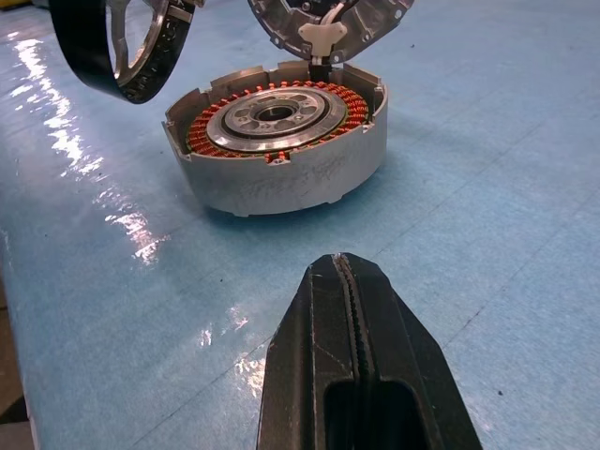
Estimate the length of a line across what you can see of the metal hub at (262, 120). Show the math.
Actual size ~ 6.5 cm
Opposite edges: (207, 128), (346, 110)
Size in the image = sqrt((346 - 207)**2 + (128 - 110)**2) = 140 px
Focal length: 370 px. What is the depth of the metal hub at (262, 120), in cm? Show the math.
Distance from the camera = focal length * actual size / size in the image = 370 * 6.5 / 140 = 17.2 cm
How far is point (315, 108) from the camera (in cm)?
17.0
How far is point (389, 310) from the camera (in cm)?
7.2
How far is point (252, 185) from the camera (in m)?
0.15
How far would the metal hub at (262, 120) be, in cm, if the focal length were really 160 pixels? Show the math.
Distance from the camera = focal length * actual size / size in the image = 160 * 6.5 / 140 = 7.4 cm
